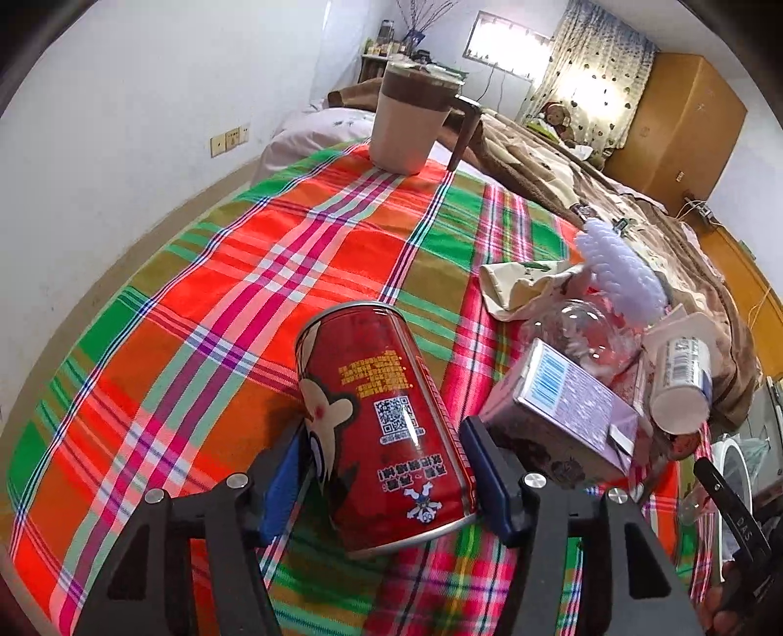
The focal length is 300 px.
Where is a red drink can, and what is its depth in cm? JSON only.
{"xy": [392, 469], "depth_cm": 8.1}
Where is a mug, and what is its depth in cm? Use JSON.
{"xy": [417, 98], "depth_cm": 23.0}
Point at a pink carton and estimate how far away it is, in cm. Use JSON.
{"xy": [566, 427], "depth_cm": 9.7}
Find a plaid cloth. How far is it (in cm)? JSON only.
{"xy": [177, 383], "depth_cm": 12.1}
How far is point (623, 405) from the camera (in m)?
0.11
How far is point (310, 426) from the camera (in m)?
0.10
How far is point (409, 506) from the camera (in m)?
0.07
